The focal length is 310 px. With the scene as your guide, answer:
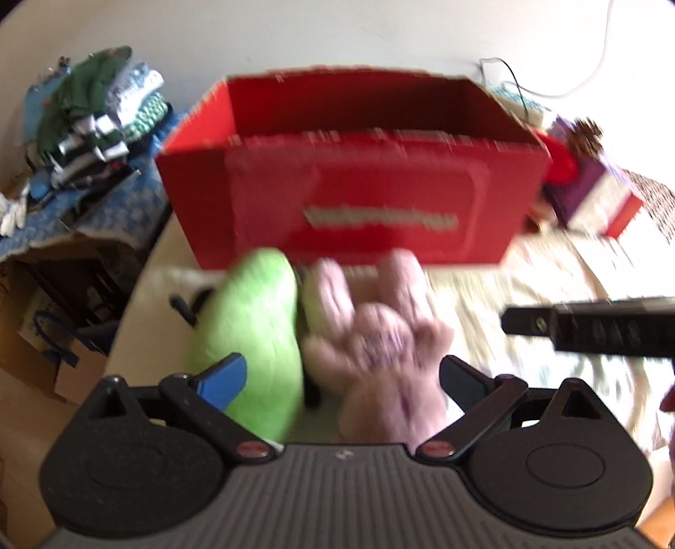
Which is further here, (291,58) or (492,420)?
(291,58)

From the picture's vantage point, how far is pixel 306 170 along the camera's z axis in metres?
0.194

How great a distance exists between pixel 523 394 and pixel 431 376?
0.311 feet

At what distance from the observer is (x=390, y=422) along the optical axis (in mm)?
146

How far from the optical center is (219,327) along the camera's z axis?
0.159m

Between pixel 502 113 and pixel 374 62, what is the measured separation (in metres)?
0.488

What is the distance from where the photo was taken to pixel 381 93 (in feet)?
1.022

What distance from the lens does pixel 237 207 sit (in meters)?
0.215

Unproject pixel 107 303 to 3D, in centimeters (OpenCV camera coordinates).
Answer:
(-85.6, 8.0, 87.4)

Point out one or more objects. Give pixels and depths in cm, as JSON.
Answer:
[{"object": "green plush", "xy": [252, 333], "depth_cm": 16.2}, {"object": "pink plush", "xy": [379, 338], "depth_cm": 19.0}]

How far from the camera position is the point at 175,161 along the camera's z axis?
17.8cm

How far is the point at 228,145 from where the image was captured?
17.4 cm

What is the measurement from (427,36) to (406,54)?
2.67 inches

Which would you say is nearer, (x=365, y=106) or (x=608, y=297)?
(x=608, y=297)

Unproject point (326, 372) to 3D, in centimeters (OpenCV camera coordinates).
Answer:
(-1.3, 5.5, 18.4)

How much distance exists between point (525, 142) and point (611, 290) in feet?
0.670

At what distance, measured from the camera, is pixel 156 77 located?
1.437 ft

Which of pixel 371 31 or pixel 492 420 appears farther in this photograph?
pixel 371 31
